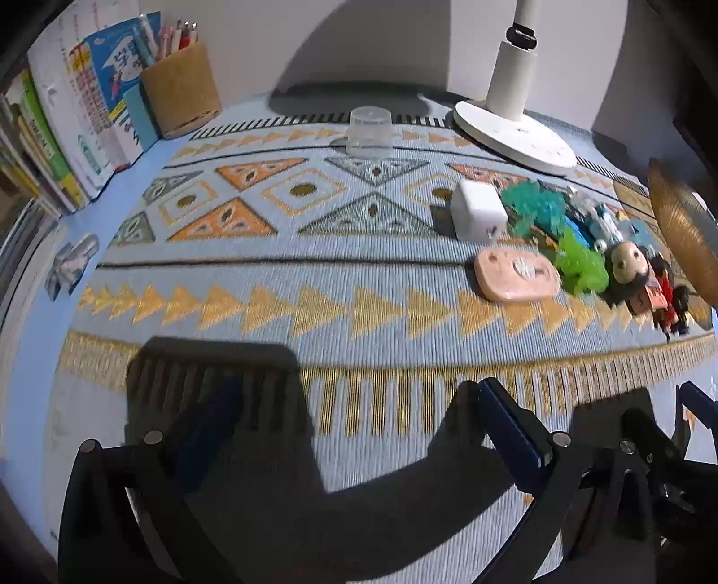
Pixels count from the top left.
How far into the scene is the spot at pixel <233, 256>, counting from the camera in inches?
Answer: 6.0
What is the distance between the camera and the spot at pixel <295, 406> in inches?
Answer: 4.3
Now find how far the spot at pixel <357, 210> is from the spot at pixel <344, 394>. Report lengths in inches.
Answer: 4.5
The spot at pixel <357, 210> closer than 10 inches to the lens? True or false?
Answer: true
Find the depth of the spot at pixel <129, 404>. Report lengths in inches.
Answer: 4.1
